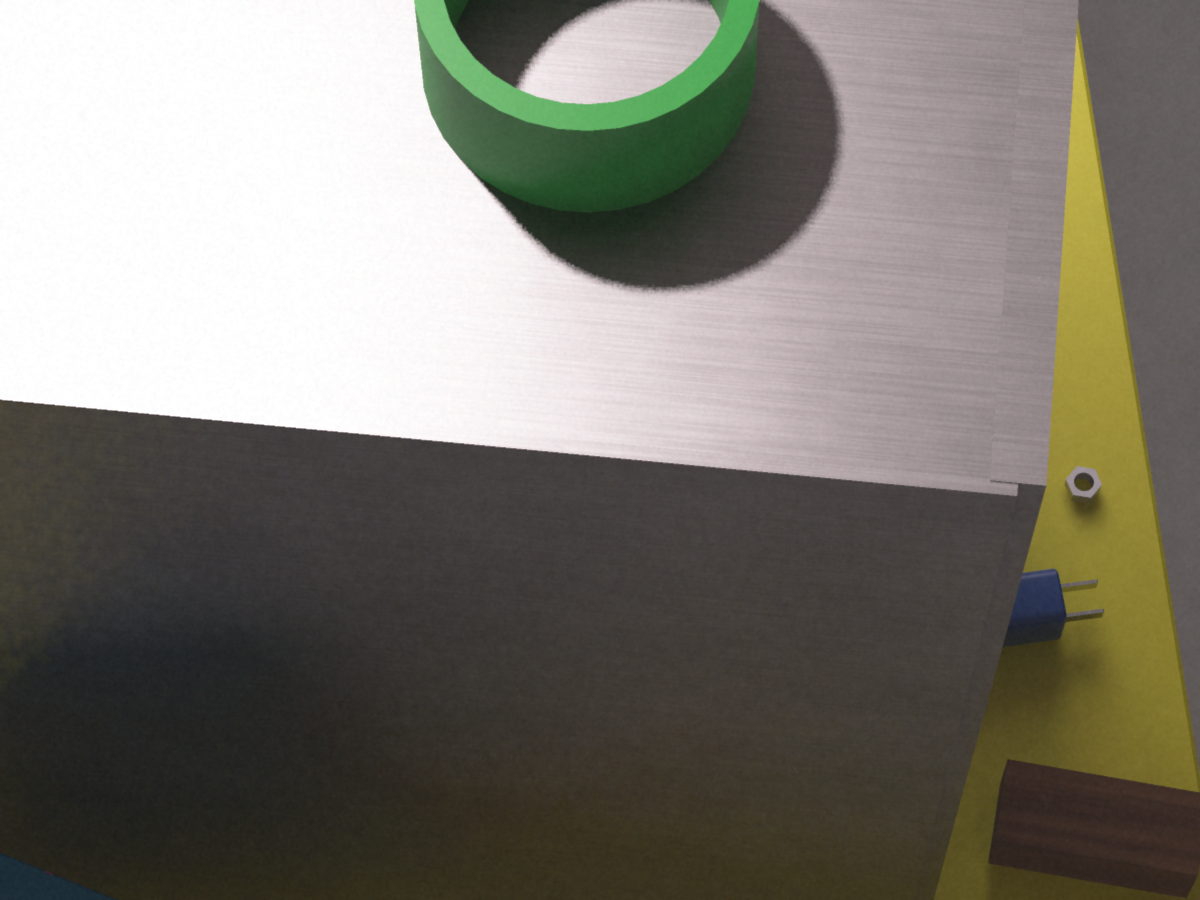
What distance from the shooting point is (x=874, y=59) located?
41.05 inches

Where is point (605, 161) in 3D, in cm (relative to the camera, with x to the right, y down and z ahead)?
(0.1, -7.5, 99.8)

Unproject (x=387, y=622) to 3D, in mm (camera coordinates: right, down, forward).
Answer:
(-63, 51, 1138)

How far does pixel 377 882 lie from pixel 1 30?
0.460 m

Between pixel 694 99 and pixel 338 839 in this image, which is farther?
pixel 338 839

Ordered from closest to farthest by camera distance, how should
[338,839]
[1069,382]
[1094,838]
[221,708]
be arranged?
[221,708]
[338,839]
[1094,838]
[1069,382]

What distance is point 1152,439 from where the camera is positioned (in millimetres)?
2322

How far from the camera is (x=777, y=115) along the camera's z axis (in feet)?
3.400

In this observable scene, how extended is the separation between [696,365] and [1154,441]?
1.350 metres

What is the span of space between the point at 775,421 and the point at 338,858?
435mm

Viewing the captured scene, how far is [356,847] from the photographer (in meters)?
1.367

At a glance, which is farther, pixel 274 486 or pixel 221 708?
pixel 221 708

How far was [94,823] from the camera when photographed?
1374mm

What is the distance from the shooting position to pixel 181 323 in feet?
3.327

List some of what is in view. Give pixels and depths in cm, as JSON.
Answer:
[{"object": "nut", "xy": [1086, 475], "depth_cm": 157.2}]

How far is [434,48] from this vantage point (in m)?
0.991

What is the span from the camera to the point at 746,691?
116.2 centimetres

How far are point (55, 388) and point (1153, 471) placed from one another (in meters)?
1.392
